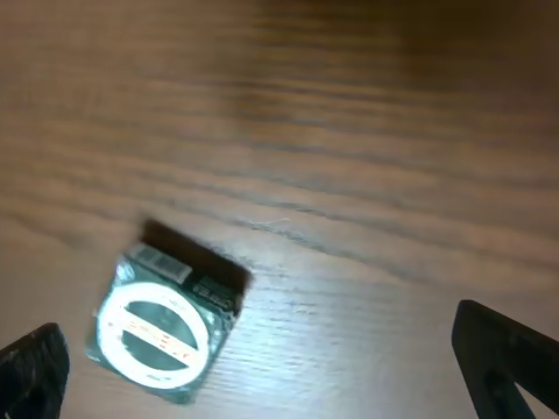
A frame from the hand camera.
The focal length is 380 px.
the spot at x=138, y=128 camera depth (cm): 18
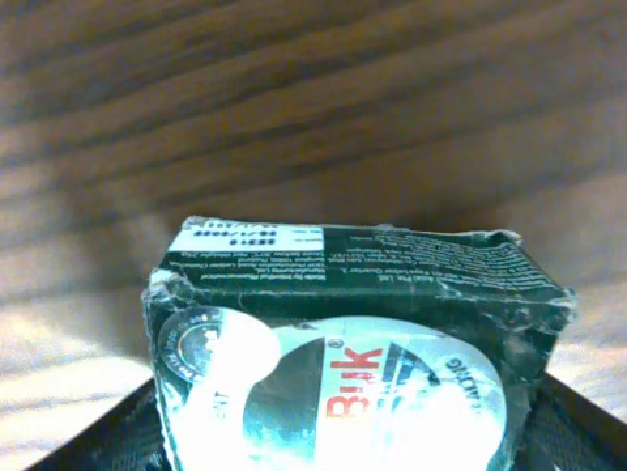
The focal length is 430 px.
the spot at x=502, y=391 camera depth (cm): 6
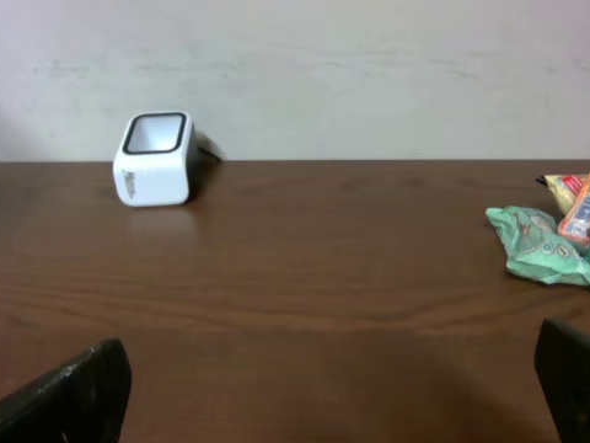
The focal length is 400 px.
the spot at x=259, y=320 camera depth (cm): 34
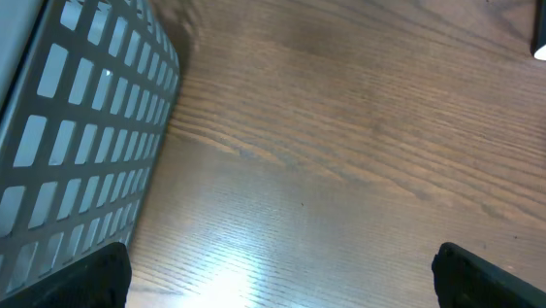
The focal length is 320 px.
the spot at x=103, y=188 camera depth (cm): 25
